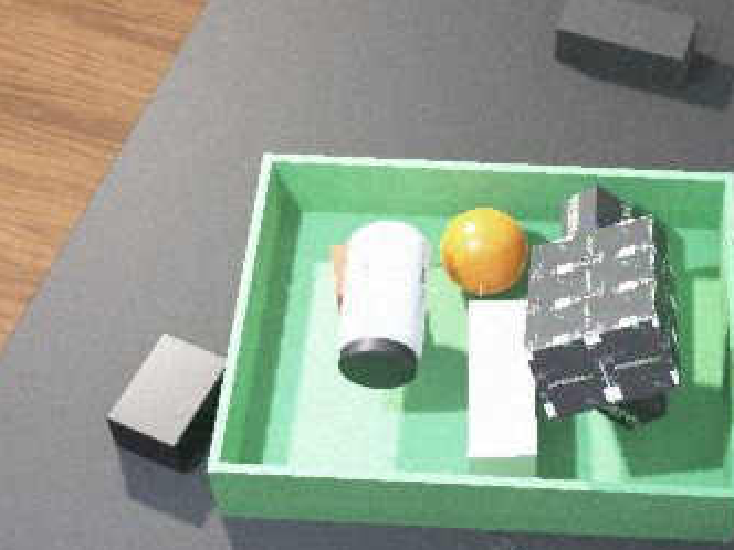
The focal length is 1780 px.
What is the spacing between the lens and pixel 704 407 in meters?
1.438

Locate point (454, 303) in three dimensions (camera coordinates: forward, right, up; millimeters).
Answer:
(1510, 74, -24)

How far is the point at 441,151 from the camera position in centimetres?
160.5

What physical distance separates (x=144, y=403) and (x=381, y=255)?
0.721 feet

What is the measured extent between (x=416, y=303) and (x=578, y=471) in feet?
0.611

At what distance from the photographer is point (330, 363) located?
1.487 metres

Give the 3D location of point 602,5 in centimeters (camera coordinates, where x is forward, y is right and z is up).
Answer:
(163.1, 21.9, 25.1)

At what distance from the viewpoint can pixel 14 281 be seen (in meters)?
2.432

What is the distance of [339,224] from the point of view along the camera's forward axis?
1564 millimetres

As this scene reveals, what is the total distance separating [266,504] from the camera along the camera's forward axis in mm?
1396

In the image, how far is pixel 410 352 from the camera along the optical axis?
137.5cm

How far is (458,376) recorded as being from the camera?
1.471 m

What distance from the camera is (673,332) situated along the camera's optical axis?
1333 millimetres

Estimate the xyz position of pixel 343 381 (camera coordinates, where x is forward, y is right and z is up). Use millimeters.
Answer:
(1476, -18, -87)
